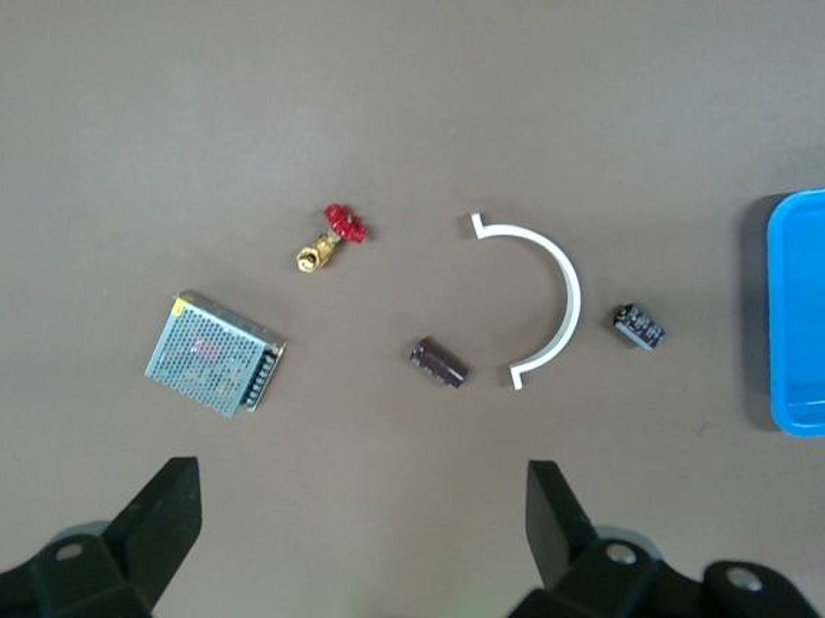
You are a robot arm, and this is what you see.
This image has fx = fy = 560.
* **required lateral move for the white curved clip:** right
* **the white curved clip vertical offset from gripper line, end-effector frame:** 7.7 centimeters up
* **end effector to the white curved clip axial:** 42.8 centimeters
